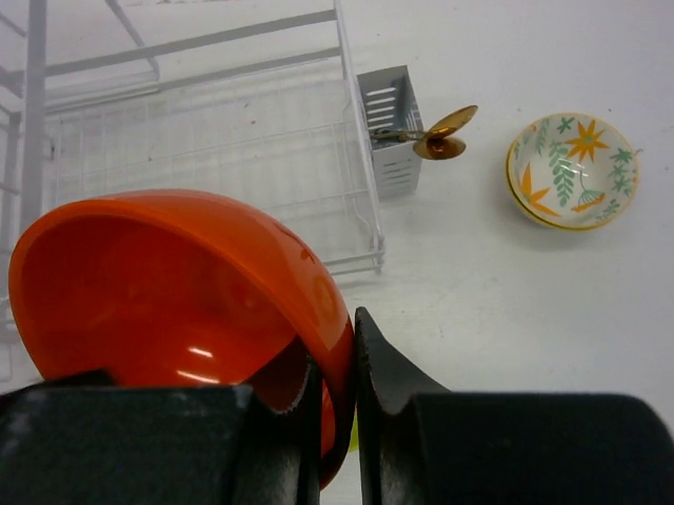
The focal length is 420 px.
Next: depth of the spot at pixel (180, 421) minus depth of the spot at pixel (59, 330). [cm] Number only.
-10
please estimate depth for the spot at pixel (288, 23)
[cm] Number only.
42
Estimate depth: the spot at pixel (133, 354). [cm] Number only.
16
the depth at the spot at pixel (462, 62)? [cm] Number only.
51
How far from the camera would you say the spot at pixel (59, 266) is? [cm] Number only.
13
